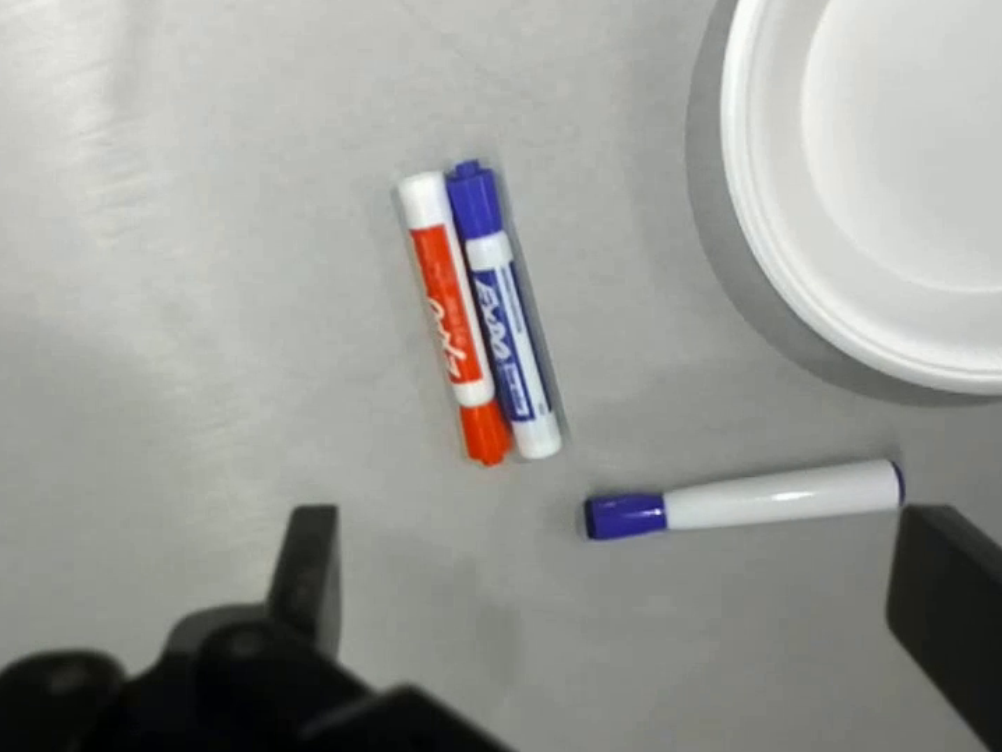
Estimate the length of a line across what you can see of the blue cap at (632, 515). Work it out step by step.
True span ~ 3.2 cm
Edges: (586, 520), (663, 512)
Apparent span = sqrt((663 - 586)**2 + (520 - 512)**2) = 77 px
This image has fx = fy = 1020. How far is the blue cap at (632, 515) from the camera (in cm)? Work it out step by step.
Distance = focal length * true span / apparent span = 1020 * 3.2 / 77 = 42.4 cm
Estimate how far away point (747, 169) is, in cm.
36.7
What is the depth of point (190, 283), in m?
0.410
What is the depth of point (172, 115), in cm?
38.8
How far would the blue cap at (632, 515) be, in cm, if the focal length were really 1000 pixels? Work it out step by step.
Distance = focal length * true span / apparent span = 1000 * 3.2 / 77 = 41.6 cm
